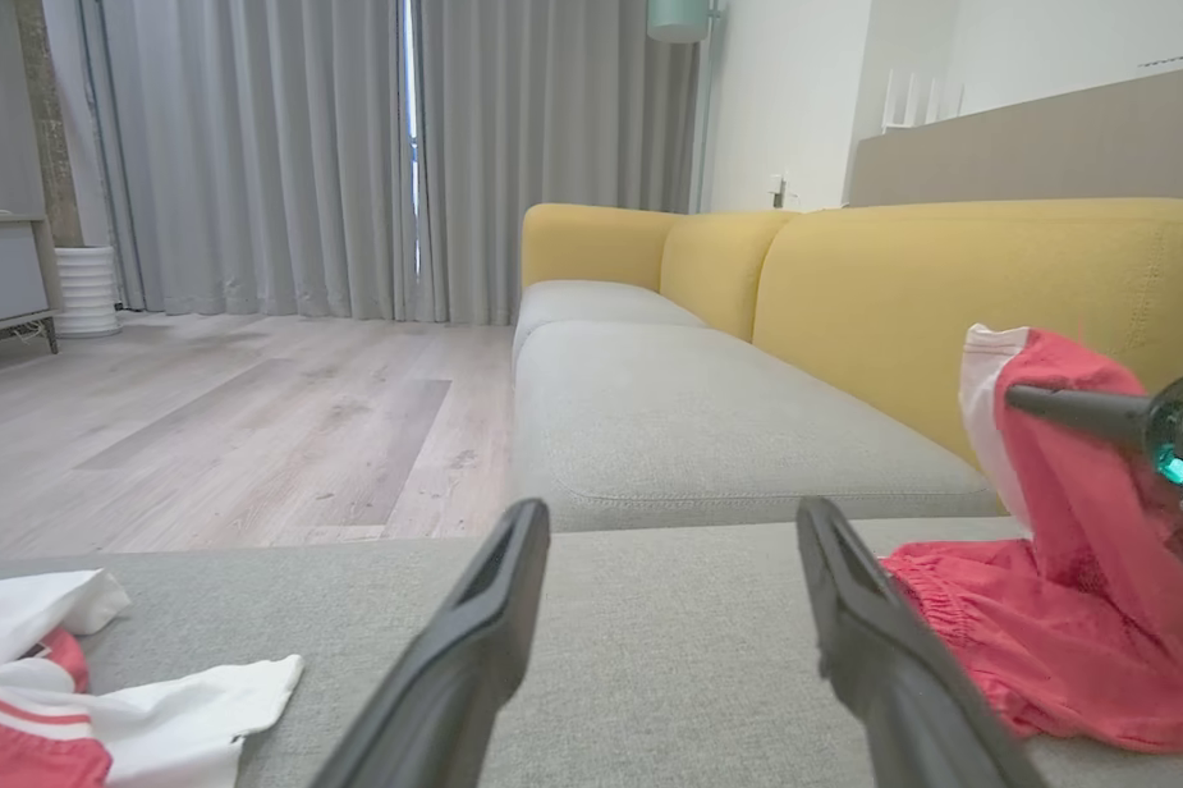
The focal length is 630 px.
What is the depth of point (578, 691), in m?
0.286
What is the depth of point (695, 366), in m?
1.096
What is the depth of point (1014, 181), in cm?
120.9
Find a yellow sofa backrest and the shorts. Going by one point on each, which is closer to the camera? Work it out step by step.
Yellow sofa backrest: pixel (1002, 274), depth ≈ 82.3 cm
Shorts: pixel (1078, 619), depth ≈ 29.7 cm
Comparison: 29.7 < 82.3
Closer: shorts
